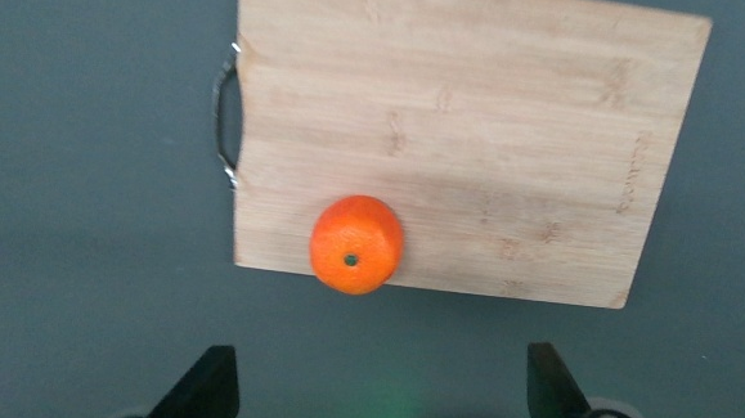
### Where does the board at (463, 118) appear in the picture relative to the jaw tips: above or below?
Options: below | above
above

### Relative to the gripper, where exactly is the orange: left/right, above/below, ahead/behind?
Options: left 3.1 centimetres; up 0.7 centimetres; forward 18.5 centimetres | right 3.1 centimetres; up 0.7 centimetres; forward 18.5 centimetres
left 3.1 centimetres; up 0.7 centimetres; forward 18.5 centimetres

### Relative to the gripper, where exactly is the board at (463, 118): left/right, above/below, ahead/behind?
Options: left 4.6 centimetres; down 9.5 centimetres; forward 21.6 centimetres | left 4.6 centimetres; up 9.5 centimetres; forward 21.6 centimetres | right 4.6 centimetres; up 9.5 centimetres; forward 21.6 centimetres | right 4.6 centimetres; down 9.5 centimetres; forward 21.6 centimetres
right 4.6 centimetres; up 9.5 centimetres; forward 21.6 centimetres

